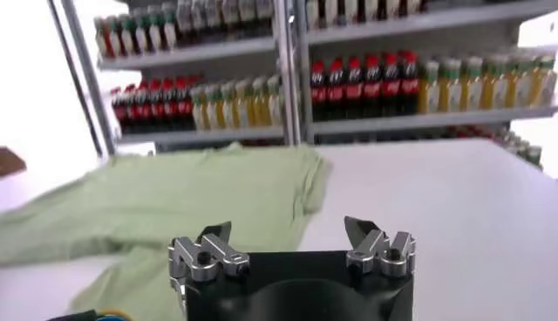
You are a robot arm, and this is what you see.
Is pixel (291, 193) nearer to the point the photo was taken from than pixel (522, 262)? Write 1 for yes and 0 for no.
0
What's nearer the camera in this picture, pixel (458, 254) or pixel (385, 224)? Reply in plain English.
Pixel (458, 254), it seems.
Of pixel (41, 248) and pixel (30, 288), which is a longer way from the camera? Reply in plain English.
Pixel (41, 248), by depth.
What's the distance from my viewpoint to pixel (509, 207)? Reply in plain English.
Depth: 31.9 centimetres.
